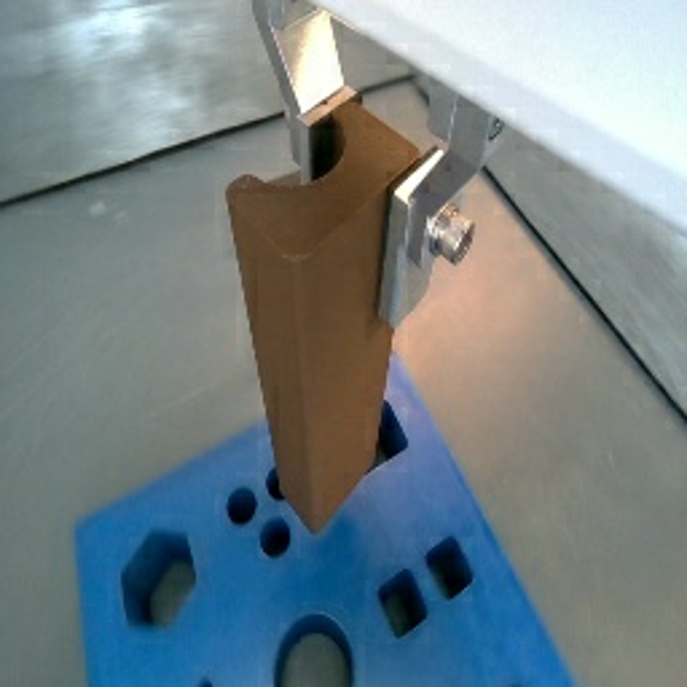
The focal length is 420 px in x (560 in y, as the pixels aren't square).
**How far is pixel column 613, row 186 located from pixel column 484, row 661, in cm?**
22.1 cm

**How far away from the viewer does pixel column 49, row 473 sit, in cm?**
31.9 cm

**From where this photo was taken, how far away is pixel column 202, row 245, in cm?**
43.6 cm

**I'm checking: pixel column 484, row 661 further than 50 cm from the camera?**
no

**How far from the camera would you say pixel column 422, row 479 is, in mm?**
274 mm

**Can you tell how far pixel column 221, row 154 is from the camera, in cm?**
50.5 cm

